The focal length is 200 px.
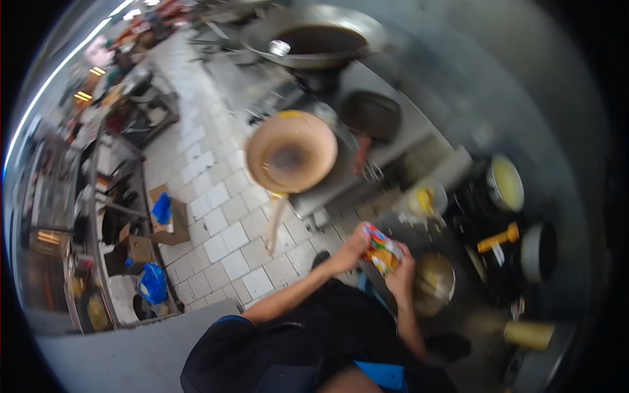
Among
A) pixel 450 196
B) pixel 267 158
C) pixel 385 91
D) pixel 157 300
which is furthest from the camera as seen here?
pixel 157 300

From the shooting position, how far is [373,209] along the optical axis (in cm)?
108.1

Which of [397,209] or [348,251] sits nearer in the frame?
[348,251]

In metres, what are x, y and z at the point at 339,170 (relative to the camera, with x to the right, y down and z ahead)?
(0.098, -0.112, 0.683)

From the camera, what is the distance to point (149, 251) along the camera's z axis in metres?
1.23

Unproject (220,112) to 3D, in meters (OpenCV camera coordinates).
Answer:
(-0.918, -0.916, 1.749)

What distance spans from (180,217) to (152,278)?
1.756ft

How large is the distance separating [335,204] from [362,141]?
2.381ft

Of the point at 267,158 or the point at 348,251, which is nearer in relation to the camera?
the point at 348,251

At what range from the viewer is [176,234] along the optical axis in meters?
1.27

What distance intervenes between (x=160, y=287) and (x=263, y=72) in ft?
5.13

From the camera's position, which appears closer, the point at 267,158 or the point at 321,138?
the point at 321,138

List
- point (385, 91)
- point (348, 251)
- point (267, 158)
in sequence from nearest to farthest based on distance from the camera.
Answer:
point (348, 251)
point (267, 158)
point (385, 91)

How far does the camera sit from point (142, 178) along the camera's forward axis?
1.52m

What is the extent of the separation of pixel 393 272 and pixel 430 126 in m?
0.81

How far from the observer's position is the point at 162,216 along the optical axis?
117.8 cm

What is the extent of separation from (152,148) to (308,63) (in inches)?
74.64

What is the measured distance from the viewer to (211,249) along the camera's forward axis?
1387mm

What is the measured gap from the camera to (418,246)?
59.4cm

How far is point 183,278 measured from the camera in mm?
1313

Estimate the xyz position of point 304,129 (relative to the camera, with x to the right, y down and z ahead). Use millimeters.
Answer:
(-22, -261, 687)

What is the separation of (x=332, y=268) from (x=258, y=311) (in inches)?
7.56

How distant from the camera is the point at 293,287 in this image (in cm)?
40.8
